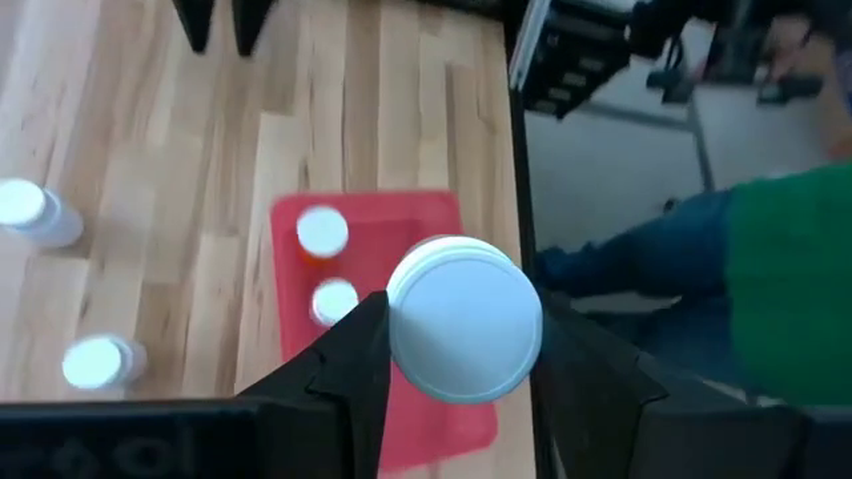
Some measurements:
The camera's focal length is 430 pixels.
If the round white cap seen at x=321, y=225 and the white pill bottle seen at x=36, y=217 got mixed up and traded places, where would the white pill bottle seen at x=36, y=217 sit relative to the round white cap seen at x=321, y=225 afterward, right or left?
right

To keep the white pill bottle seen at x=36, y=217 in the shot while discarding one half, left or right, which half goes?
right

